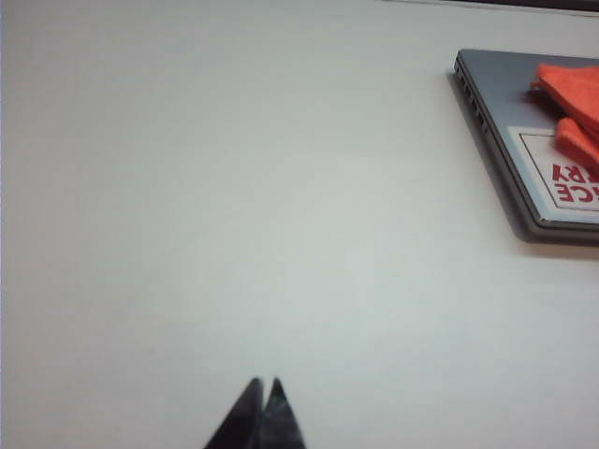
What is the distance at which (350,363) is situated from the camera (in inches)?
7.80

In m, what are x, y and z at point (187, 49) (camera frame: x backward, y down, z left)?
(-0.419, -0.174, 0.118)

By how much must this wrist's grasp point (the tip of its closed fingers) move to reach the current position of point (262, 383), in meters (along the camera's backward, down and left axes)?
(-0.095, 0.032, 0.011)

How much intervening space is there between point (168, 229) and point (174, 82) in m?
0.179

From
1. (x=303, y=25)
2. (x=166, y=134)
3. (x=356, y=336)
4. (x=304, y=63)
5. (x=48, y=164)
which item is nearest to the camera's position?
(x=356, y=336)

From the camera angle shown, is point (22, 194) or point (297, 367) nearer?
point (297, 367)

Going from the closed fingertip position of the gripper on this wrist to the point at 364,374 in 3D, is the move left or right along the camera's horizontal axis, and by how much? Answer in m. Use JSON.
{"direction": "right", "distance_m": 0.035}

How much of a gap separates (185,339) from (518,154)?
0.243m

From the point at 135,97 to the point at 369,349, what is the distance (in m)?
0.279

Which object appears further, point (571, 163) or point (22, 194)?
point (571, 163)

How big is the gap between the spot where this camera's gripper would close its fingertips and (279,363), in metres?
0.104

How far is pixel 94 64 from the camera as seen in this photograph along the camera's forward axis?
1.272ft

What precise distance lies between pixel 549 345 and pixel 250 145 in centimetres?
22.6

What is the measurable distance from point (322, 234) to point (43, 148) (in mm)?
206

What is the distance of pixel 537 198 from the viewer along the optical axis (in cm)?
26.0

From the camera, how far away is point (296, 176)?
11.52 inches

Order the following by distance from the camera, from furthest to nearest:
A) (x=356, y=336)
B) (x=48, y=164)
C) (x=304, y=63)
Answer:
1. (x=304, y=63)
2. (x=48, y=164)
3. (x=356, y=336)

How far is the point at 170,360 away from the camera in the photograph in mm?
194

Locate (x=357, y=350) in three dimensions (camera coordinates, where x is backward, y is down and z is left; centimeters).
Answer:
(-20.3, 6.0, -2.4)

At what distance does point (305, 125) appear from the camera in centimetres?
33.7

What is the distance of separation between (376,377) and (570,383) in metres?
0.091

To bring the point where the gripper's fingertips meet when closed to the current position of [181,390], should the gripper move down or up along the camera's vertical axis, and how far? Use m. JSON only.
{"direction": "down", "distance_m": 0.034}

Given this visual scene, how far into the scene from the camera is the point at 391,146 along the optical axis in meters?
0.324

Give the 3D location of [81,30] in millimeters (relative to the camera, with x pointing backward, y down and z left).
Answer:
(-437, -200, 231)

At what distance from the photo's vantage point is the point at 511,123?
0.319 meters

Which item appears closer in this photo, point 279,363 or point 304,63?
point 279,363

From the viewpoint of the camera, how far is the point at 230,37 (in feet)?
1.461
